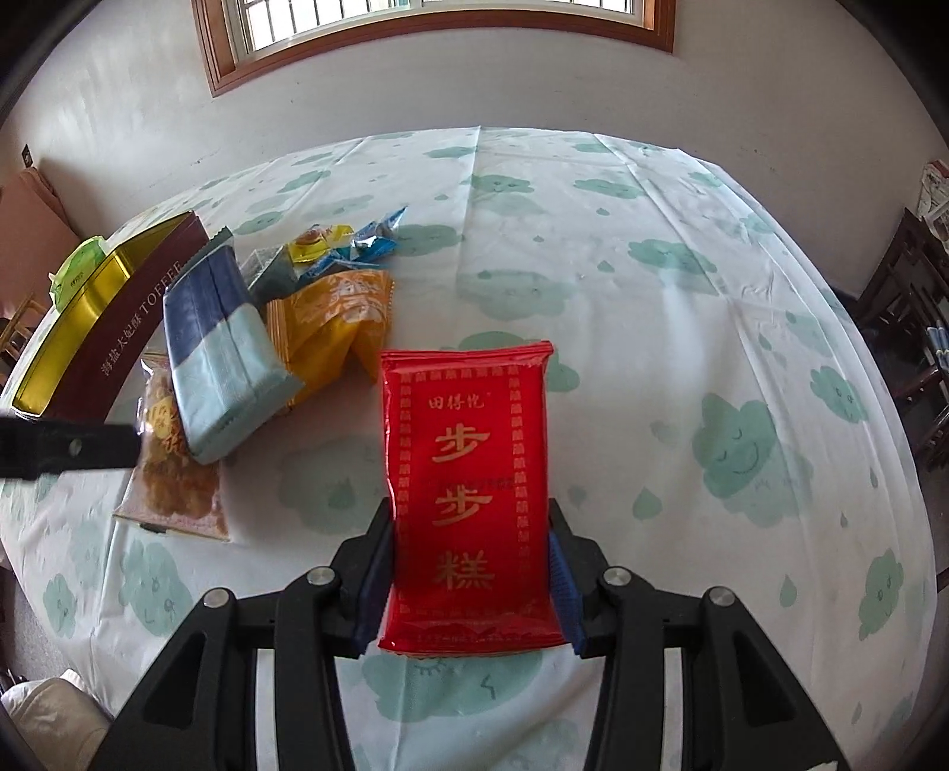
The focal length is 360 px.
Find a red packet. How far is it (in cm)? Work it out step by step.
Position in the image: (466, 419)
Opposite edges: (393, 502), (546, 496)
Size in pixels = sqrt((546 - 393)**2 + (502 - 496)**2) = 153 px
Physical size ~ 4.6 cm
Distance = focal length * physical size / size in pixels = 360 * 4.6 / 153 = 10.8 cm
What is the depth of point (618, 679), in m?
0.046
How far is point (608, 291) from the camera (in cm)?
19.1
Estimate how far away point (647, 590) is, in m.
0.068
